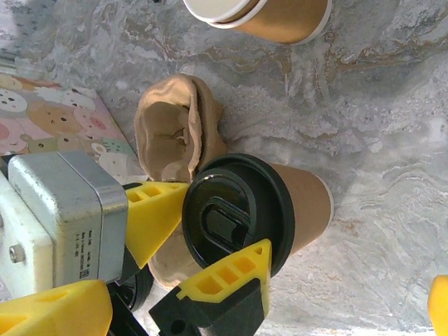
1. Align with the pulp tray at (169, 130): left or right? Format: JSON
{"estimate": "left"}
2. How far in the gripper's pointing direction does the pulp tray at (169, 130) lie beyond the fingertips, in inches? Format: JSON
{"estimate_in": 11.2}
